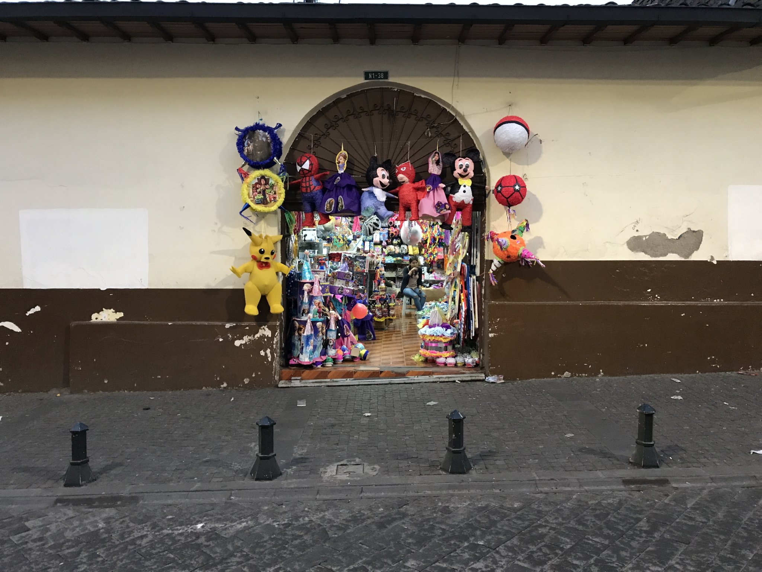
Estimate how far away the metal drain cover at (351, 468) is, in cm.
527.7
